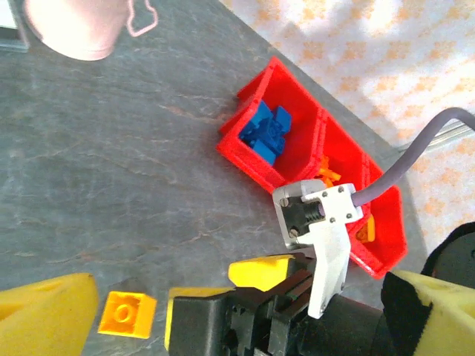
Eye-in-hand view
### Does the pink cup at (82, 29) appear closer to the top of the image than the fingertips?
Yep.

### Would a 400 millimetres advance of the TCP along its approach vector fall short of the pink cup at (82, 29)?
nope

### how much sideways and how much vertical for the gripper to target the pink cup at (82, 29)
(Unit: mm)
The alignment correction needed for the pink cup at (82, 29) in the tool frame is 156 millimetres to the left and 81 millimetres up.

